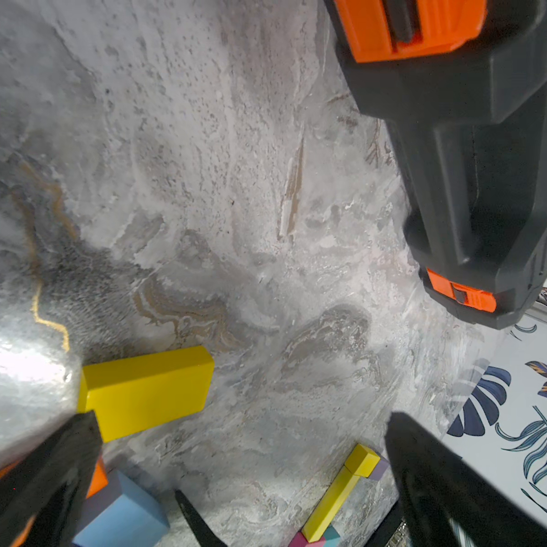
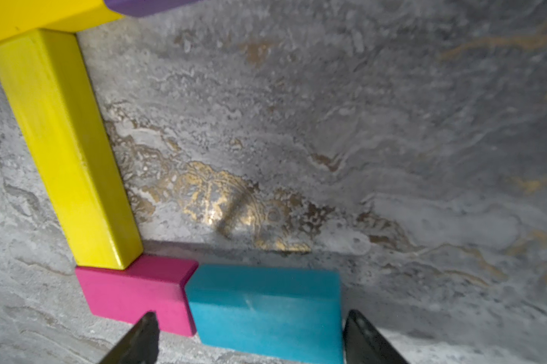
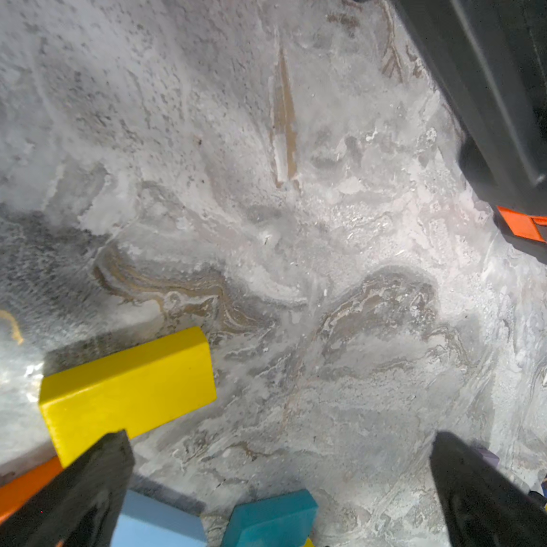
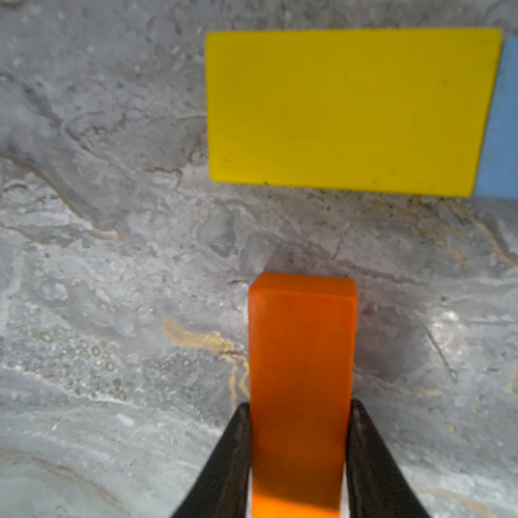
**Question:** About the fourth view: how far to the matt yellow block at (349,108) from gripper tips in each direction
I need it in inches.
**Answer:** 0.4 right / 3.4 up / 0.2 forward

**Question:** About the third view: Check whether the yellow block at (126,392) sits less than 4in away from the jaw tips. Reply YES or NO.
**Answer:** YES

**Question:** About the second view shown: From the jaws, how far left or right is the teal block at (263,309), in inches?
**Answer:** 0.1 right

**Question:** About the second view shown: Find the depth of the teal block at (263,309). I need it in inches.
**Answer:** 3.7

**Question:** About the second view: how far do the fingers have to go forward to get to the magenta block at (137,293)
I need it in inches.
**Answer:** 0.7

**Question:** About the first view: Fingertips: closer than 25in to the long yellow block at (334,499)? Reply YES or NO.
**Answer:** YES

